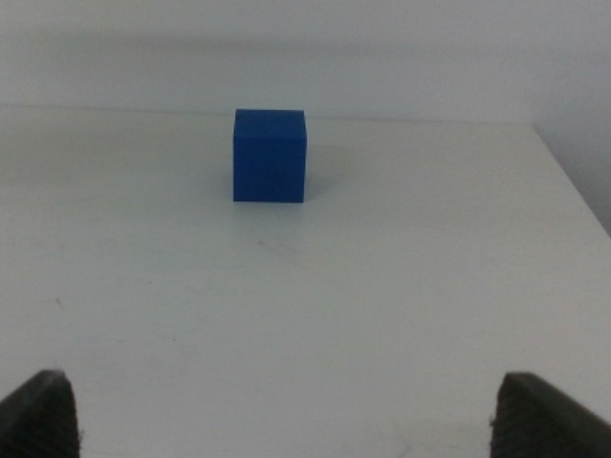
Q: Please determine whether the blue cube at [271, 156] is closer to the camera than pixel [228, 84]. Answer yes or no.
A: Yes
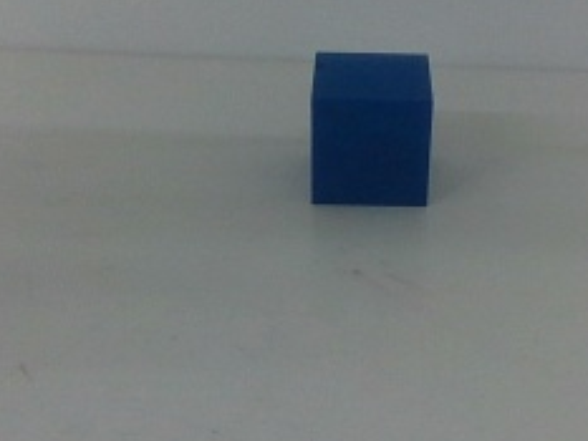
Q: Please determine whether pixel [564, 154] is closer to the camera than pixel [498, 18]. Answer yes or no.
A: Yes
